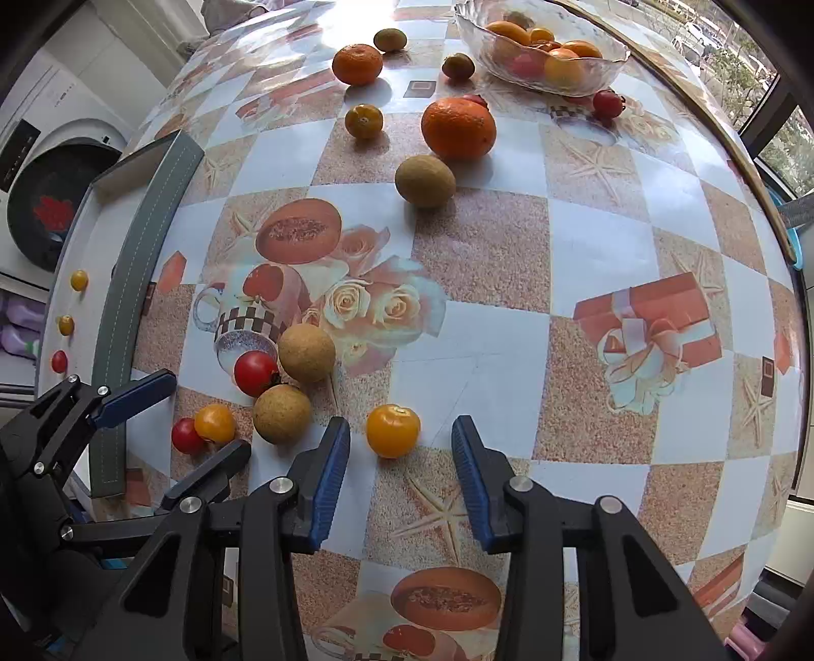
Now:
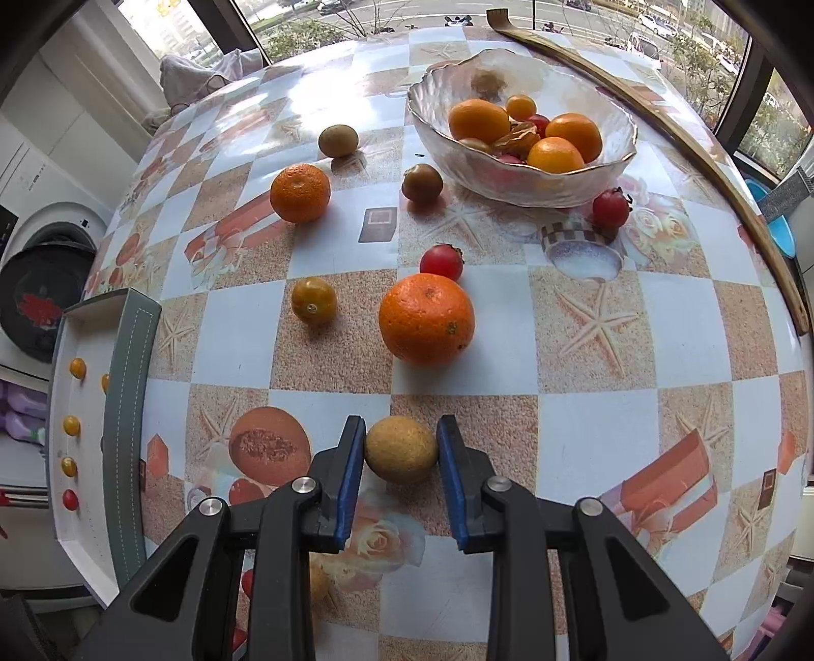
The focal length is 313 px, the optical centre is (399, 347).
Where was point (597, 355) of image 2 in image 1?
[596, 185]
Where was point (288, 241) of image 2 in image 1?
[340, 97]
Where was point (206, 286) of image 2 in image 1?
[257, 130]
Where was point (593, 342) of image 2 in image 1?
[593, 176]
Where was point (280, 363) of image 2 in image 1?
[324, 168]
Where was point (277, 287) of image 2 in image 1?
[328, 123]
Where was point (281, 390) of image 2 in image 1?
[321, 186]
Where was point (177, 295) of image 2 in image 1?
[224, 141]
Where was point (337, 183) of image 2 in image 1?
[386, 66]
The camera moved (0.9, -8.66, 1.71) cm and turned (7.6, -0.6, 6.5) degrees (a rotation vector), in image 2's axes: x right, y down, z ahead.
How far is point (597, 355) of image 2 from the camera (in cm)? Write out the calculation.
Same point in image 1: (596, 185)
Lens distortion: too large to triangulate
Depth: about 12.3 cm
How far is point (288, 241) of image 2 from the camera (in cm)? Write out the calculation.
Same point in image 1: (340, 97)
Lens distortion: too large to triangulate
Depth: about 17.7 cm
